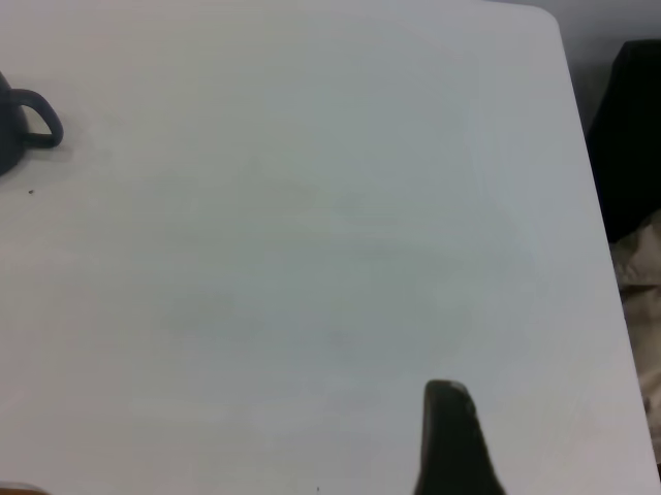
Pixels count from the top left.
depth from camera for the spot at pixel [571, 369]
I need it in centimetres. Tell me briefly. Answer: Measured from the camera, the spot at pixel [571, 369] is 52.0 centimetres away.
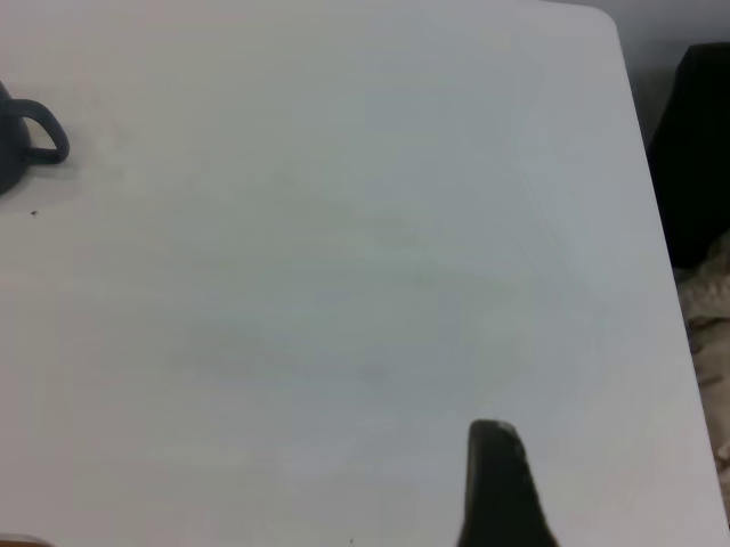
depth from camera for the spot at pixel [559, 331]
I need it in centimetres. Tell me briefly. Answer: Measured from the camera, the spot at pixel [559, 331] is 54.7 centimetres away.
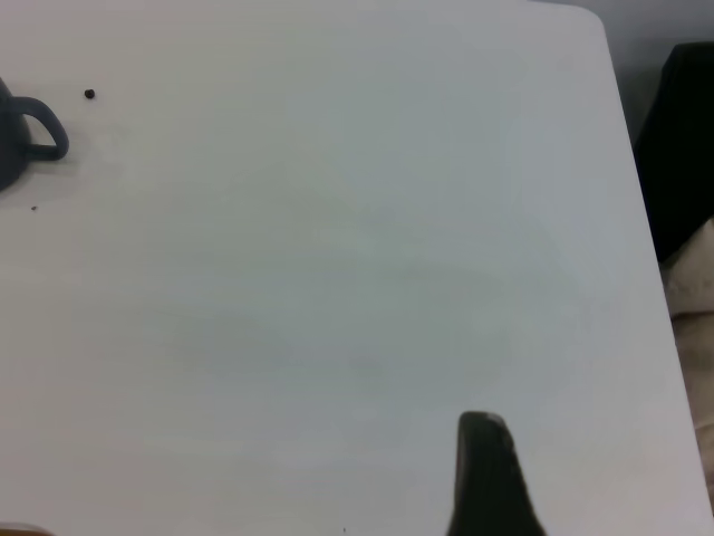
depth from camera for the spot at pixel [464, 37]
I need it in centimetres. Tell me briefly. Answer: Measured from the camera, the spot at pixel [464, 37] is 70.8 centimetres away.
